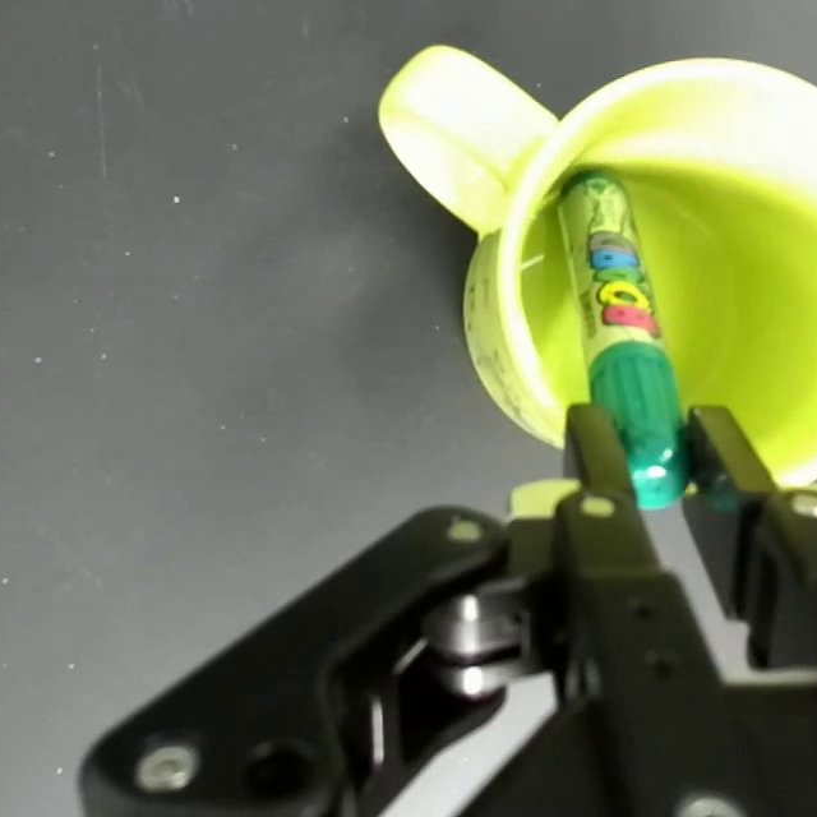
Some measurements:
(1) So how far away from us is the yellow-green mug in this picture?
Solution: 0.224 meters
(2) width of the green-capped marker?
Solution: 0.016 meters
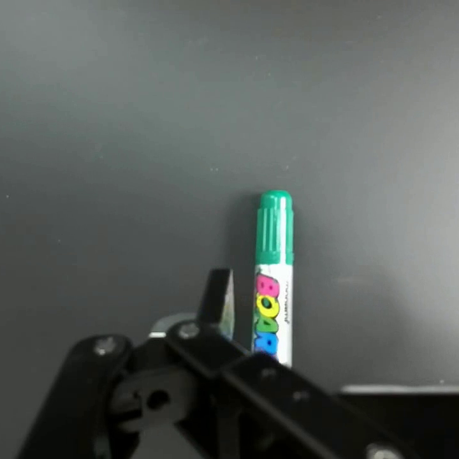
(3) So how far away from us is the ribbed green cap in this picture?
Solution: 0.209 meters
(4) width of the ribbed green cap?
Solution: 0.016 meters
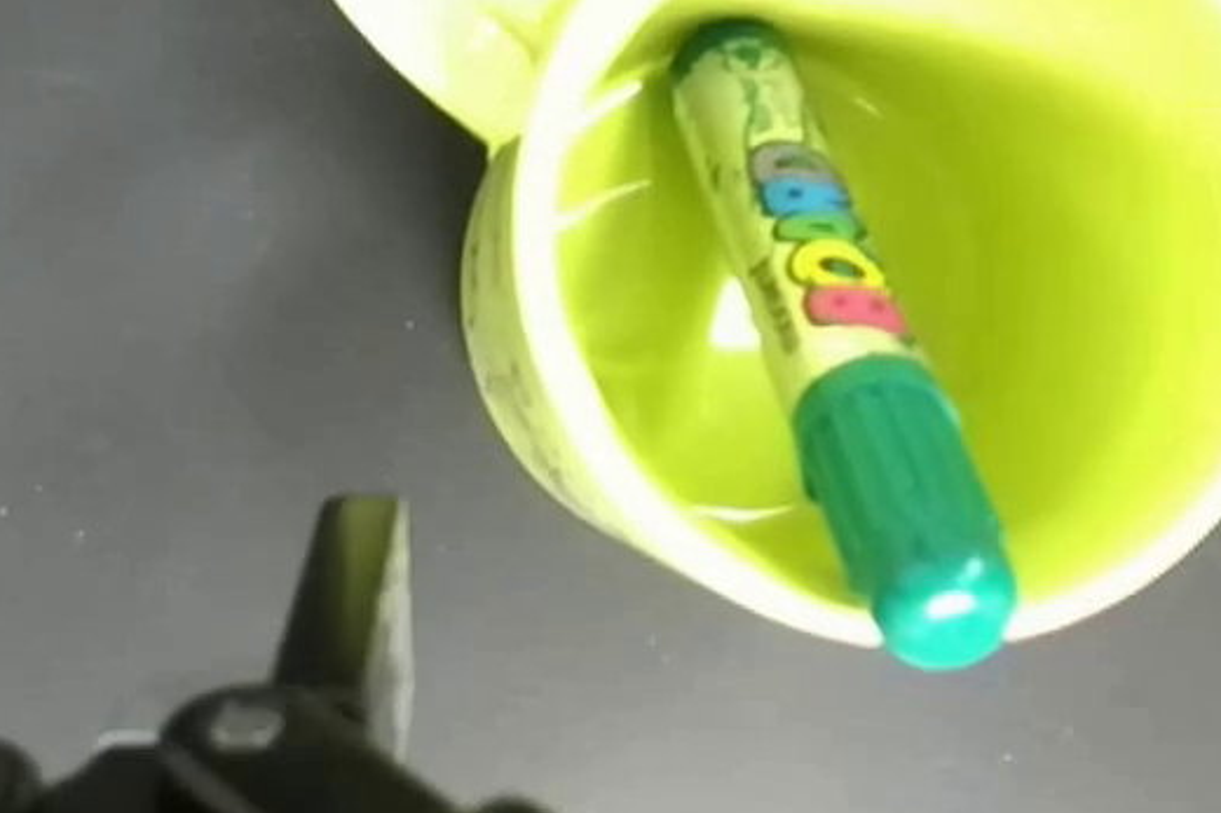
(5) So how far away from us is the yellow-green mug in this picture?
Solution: 0.219 meters
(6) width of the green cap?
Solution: 0.016 meters
